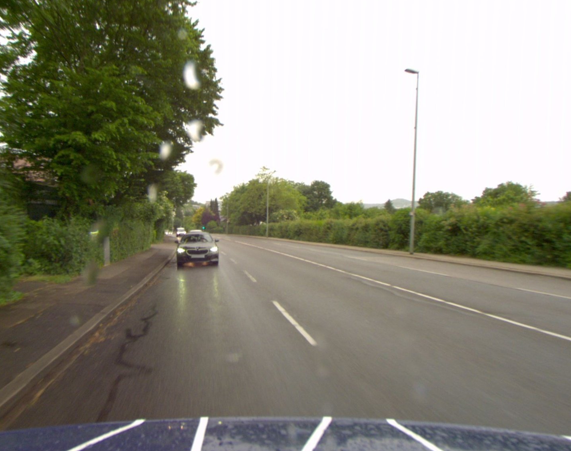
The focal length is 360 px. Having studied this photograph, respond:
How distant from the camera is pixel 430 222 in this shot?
80.1 feet

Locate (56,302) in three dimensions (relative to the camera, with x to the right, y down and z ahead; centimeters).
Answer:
(-505, 170, 710)

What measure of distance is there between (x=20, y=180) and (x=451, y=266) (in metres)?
18.2

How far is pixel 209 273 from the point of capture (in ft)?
43.8

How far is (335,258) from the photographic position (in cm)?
2056

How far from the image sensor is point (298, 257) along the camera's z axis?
20.5 m

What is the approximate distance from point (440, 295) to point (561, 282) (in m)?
6.10

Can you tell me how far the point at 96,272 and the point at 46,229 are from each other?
2921 mm

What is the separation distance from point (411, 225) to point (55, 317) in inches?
926

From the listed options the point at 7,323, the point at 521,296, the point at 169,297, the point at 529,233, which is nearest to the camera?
the point at 7,323

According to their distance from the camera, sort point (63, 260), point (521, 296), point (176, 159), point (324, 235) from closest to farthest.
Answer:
point (63, 260) → point (521, 296) → point (176, 159) → point (324, 235)

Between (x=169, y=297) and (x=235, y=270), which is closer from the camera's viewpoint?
(x=169, y=297)

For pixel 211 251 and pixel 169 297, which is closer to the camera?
pixel 169 297

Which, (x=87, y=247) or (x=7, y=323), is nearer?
(x=7, y=323)

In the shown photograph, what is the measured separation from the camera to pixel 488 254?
19.3m

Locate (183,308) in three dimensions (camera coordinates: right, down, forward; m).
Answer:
(-2.23, 1.79, 7.49)

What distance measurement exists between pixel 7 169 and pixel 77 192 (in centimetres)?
238

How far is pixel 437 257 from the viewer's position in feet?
72.9

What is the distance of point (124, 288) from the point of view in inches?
365

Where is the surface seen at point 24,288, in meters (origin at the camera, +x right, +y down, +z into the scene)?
(-6.82, 1.65, 8.26)

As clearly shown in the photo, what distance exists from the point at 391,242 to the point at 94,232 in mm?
20888

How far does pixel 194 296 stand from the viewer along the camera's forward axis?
8937 millimetres

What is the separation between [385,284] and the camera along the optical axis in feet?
37.5
